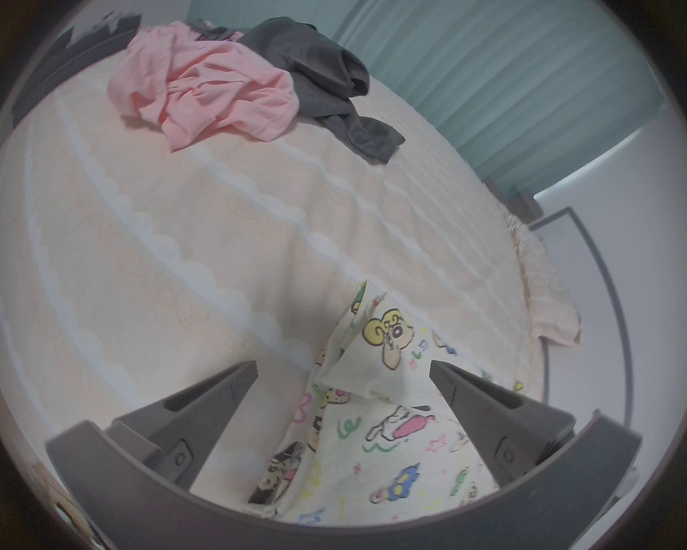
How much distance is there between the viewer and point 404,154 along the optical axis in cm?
31.0

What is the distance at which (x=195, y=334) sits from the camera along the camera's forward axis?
0.08 metres

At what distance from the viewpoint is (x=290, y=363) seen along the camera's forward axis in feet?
0.34

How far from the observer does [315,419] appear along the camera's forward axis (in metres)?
0.09

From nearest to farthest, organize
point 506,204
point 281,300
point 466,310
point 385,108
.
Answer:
point 281,300, point 466,310, point 385,108, point 506,204

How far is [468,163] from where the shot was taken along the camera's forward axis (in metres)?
1.07

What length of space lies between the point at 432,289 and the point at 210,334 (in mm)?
207

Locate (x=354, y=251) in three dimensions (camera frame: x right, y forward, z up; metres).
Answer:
(0.010, 0.156, 0.020)

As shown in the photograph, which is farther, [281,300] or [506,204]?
[506,204]

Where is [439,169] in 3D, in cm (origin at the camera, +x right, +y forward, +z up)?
(25.2, 40.8, 27.4)

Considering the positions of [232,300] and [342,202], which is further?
[342,202]

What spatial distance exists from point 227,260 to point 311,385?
9.5 centimetres

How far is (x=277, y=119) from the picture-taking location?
150mm

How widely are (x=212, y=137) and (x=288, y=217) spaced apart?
0.378 ft

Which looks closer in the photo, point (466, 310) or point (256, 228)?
point (256, 228)

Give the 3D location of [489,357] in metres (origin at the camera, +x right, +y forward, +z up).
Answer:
(0.229, 0.227, -0.129)

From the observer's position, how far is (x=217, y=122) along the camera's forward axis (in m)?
0.12

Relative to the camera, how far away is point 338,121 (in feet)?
0.67

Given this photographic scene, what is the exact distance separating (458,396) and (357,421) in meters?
0.07

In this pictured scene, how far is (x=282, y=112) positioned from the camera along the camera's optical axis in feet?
0.49

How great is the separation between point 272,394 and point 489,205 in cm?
96.5

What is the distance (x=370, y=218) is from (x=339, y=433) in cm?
18.1

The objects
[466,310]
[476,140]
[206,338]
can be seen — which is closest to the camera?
[206,338]
